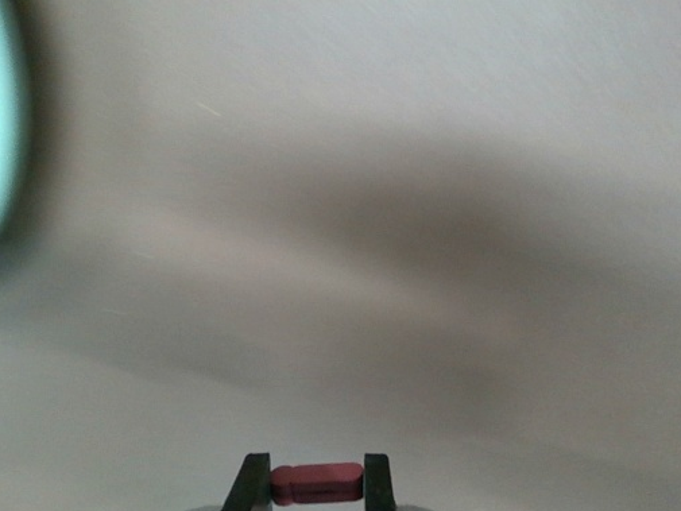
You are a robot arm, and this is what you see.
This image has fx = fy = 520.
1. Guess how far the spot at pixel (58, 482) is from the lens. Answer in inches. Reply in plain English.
I'd estimate 9.7 in.
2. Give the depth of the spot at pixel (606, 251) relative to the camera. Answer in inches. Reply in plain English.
I'd say 6.8 in.
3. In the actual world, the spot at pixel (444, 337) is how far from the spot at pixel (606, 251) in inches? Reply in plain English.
Around 2.5 in.
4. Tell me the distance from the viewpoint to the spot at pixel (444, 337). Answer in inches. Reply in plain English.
Roughly 7.6 in from the viewpoint.
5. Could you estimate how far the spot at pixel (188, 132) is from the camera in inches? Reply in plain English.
7.2 in.
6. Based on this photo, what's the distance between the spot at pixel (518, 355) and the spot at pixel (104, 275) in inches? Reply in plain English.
About 6.4 in, straight-line.
